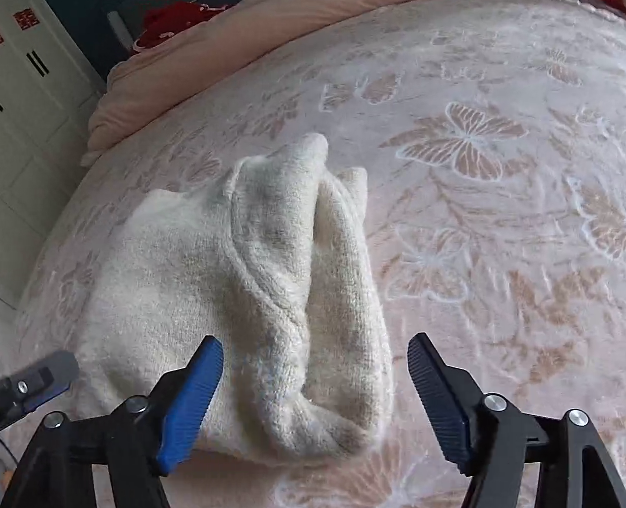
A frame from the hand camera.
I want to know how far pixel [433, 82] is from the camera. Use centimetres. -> Approximately 35.5 centimetres.
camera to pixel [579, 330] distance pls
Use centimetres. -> 13.4 centimetres or so.
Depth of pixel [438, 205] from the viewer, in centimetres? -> It's 23.3 centimetres away.
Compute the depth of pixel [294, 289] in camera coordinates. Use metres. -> 0.157 metres or so.
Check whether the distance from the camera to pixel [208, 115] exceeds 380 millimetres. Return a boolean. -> true
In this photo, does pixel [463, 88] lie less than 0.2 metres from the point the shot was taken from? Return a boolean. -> false
